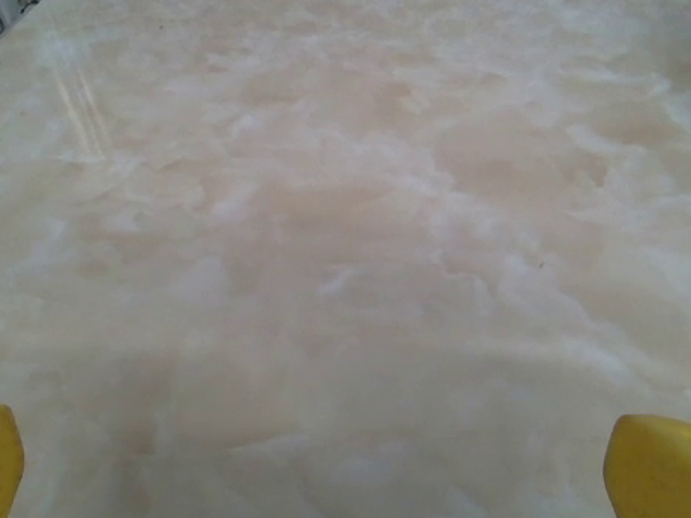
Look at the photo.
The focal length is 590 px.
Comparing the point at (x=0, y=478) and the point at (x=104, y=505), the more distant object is the point at (x=104, y=505).
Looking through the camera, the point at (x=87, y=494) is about 164mm away.
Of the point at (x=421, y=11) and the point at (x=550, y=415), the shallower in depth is the point at (x=550, y=415).
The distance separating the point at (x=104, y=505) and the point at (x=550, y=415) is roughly 129mm.
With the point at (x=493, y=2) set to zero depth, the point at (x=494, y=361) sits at -165mm.
